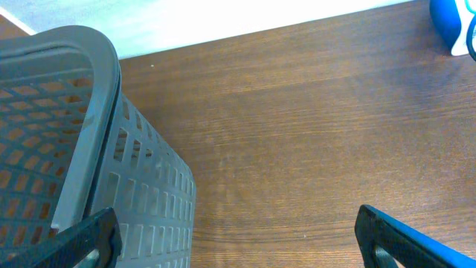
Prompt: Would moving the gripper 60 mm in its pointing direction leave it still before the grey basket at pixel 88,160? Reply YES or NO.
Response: NO

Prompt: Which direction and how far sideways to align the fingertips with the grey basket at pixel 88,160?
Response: 88 mm left

